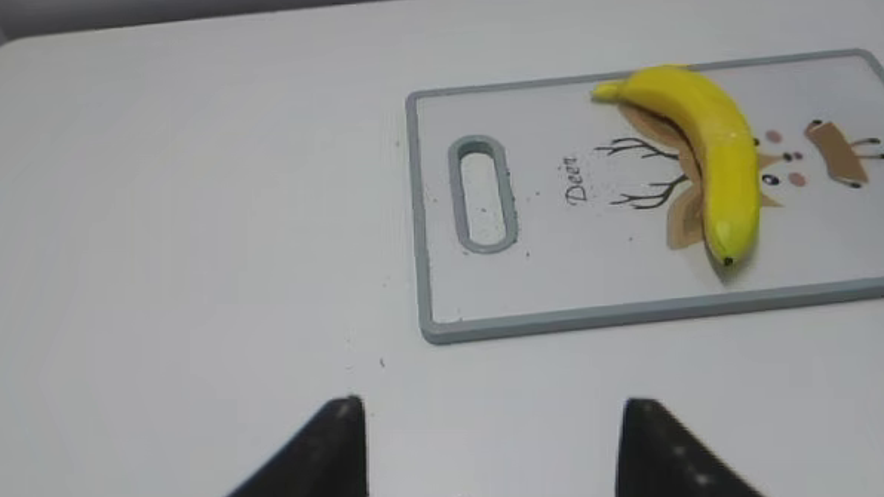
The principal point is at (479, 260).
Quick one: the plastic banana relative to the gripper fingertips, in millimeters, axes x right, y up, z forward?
[130, 143, 368]
